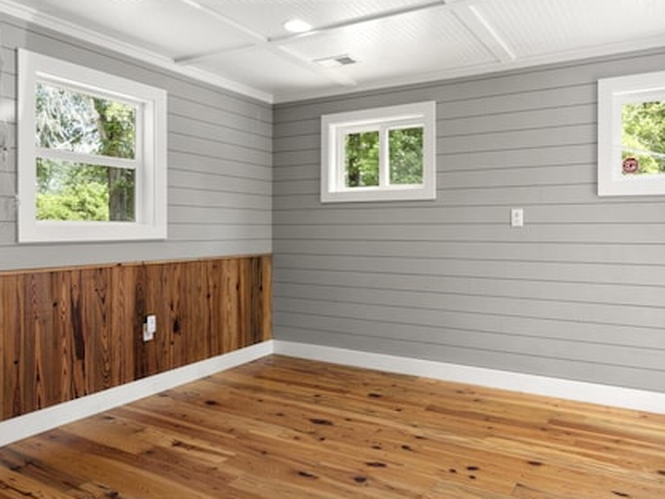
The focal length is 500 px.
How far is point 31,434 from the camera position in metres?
3.17

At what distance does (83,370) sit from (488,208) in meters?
3.08

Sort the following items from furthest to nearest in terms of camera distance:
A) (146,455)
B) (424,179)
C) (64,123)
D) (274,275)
(274,275) > (424,179) > (64,123) > (146,455)

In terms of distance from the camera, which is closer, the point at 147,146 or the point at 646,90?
the point at 646,90

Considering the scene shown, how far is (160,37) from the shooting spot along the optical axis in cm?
346

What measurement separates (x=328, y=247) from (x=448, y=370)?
152cm

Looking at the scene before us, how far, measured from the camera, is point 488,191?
3.87m

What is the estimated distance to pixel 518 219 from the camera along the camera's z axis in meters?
3.75

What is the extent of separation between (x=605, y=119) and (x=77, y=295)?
376cm

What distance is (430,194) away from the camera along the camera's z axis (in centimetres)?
411

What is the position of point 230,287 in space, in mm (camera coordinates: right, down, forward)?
(-891, 329, 4577)

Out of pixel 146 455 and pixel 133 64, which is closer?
pixel 146 455

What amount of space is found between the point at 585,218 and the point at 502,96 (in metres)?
1.12

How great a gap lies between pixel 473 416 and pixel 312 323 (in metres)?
1.90

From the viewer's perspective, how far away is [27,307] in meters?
3.15

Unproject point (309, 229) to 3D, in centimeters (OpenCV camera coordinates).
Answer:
(-21, -19, 480)

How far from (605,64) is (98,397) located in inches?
164

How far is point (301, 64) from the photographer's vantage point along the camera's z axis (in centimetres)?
392

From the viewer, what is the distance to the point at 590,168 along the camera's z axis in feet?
11.3

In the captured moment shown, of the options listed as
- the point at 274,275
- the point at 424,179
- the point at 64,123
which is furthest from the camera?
the point at 274,275

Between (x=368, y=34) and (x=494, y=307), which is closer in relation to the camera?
(x=368, y=34)

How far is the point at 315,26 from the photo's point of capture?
3.20 meters

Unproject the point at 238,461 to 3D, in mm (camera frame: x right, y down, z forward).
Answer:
(-491, 1127, 2780)
